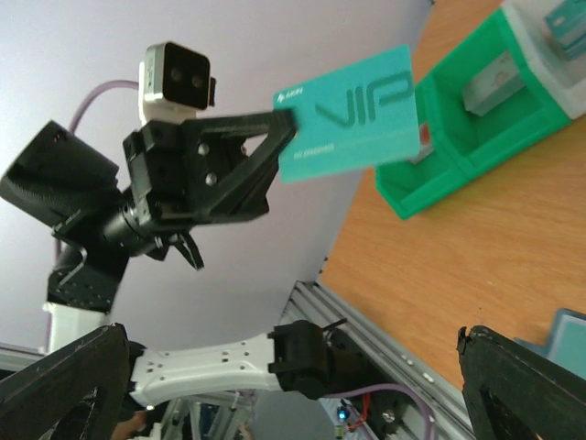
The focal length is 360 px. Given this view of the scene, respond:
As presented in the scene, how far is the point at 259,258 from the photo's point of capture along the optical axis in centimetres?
79.1

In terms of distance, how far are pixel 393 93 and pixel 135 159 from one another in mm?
158

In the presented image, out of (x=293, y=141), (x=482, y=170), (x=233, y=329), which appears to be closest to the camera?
(x=293, y=141)

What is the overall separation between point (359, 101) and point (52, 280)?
0.293 meters

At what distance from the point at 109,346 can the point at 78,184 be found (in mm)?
218

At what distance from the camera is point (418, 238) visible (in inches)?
21.38

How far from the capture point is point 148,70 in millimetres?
248

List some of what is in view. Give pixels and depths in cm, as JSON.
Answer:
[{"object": "tray", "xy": [476, 119], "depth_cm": 51.8}]

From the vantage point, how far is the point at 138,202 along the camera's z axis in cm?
22.6

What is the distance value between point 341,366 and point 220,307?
36.3 centimetres

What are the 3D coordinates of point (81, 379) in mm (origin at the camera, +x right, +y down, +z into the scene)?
(-44, 34, 75)

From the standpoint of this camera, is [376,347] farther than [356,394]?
Yes

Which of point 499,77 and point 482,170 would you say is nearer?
point 482,170

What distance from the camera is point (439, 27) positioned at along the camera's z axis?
697mm

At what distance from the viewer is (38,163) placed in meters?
0.245

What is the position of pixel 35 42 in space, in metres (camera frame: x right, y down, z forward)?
(-0.402, -0.275, 0.561)

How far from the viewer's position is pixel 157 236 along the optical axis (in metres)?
0.276

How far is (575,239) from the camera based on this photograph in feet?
1.153
